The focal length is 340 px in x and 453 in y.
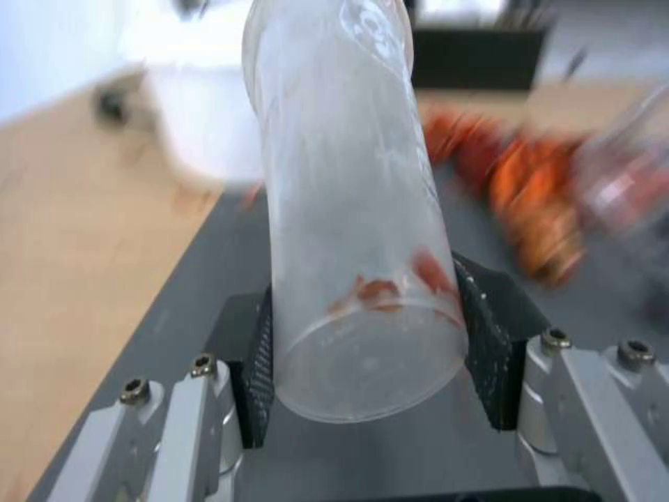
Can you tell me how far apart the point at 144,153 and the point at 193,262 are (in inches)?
7.55

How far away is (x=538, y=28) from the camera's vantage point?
46.5 centimetres

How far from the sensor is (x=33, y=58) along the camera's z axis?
2.077ft

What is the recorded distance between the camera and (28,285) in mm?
232

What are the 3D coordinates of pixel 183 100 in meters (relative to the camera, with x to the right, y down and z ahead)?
(-0.124, -0.095, 0.276)

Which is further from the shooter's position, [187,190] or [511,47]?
[511,47]

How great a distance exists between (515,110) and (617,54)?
2.485 meters

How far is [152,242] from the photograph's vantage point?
10.36 inches

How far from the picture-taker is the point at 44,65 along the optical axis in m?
0.641

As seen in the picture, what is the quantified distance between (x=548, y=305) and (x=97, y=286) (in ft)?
0.973

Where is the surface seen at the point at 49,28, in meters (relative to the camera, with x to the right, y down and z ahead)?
(-0.535, -0.317, 0.628)

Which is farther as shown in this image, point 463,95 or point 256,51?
point 463,95

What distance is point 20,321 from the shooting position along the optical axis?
0.211 meters

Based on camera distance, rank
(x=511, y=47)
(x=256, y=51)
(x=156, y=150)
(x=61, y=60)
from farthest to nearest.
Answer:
(x=61, y=60)
(x=511, y=47)
(x=156, y=150)
(x=256, y=51)

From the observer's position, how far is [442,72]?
1.635 feet

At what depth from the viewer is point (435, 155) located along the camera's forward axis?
341mm

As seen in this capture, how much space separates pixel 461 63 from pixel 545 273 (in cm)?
35.3

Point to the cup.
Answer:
(352, 208)
